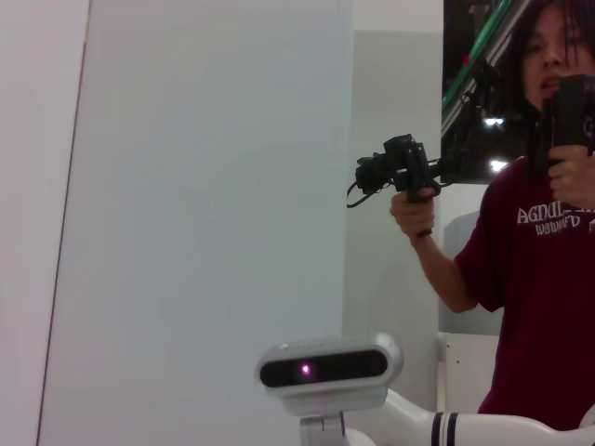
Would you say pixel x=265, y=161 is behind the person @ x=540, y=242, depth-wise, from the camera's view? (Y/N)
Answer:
N
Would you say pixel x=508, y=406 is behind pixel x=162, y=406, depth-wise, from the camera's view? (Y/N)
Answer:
Y
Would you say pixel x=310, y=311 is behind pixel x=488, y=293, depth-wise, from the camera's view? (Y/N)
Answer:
N
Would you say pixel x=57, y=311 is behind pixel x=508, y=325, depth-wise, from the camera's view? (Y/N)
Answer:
N
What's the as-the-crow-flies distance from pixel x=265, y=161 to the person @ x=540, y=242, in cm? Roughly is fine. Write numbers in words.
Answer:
fifty-eight centimetres
